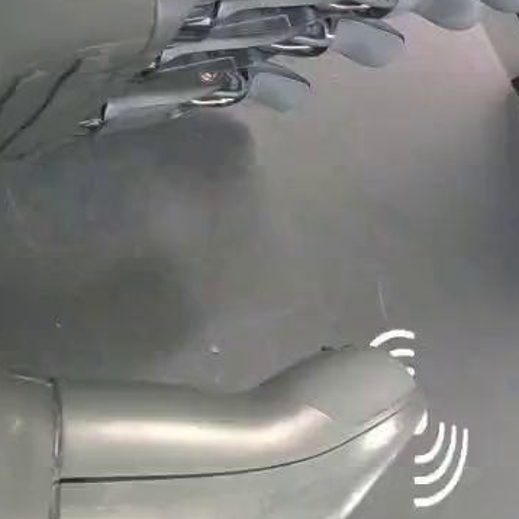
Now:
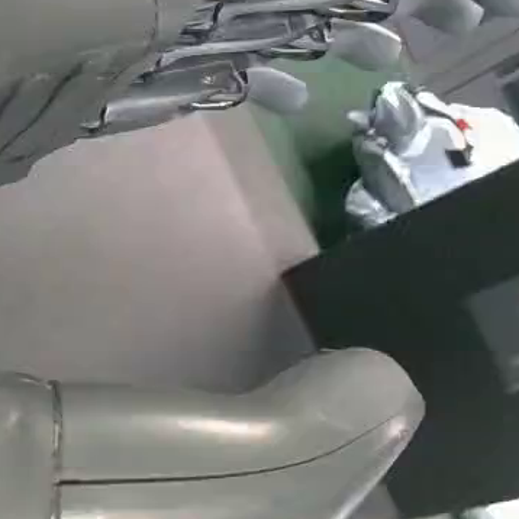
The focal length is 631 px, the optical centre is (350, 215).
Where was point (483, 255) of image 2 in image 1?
out of view
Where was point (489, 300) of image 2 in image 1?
out of view
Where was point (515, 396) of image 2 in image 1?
out of view
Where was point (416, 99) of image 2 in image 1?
out of view
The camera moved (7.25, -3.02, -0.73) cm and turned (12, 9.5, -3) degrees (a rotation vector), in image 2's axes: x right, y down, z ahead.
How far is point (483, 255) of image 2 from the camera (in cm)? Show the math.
Match in image 1: out of view, so can't triangulate
Depth: about 31.0 cm
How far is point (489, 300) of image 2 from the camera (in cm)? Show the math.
Match in image 1: out of view, so can't triangulate
Depth: about 31.3 cm
